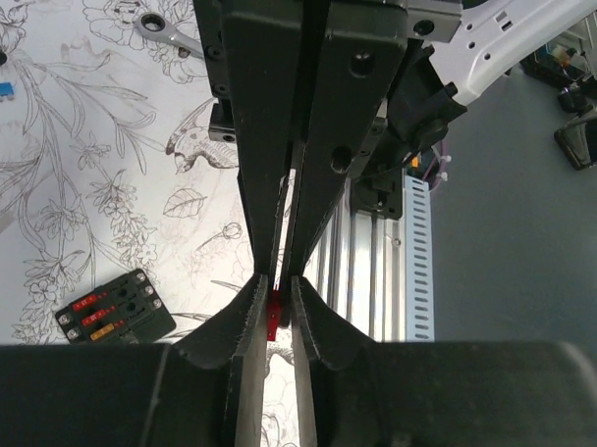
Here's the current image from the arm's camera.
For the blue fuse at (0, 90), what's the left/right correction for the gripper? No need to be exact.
287 mm to the left.
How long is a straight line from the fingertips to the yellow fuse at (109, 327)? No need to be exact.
240 mm.
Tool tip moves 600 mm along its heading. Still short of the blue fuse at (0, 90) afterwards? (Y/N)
N.
